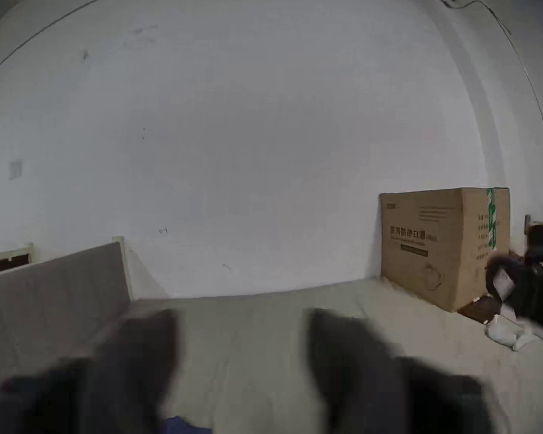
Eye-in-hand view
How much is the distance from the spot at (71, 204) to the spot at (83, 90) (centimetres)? 80.6 cm
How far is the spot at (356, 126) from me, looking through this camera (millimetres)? 1201 mm
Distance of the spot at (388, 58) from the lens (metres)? 1.210 m
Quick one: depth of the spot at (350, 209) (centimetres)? 121.4 cm
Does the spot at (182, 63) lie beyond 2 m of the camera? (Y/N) N
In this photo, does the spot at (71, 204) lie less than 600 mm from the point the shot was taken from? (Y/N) N
